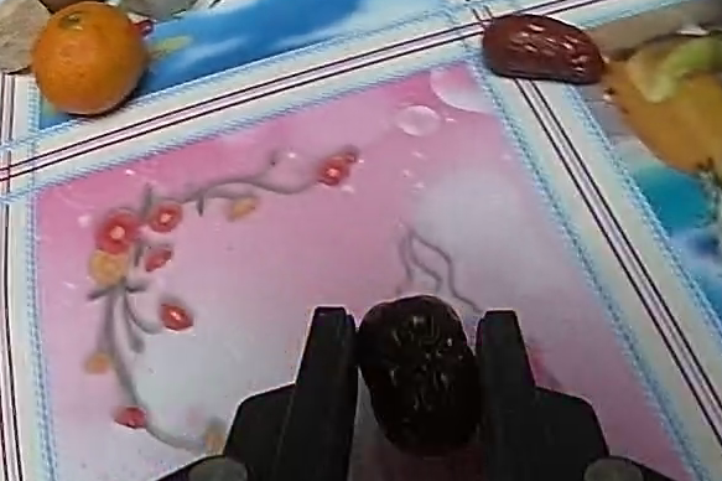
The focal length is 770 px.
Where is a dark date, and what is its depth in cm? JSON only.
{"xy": [413, 355], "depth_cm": 11.0}
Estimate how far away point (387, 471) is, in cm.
13.6
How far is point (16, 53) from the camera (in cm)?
20.8
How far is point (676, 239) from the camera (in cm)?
16.5
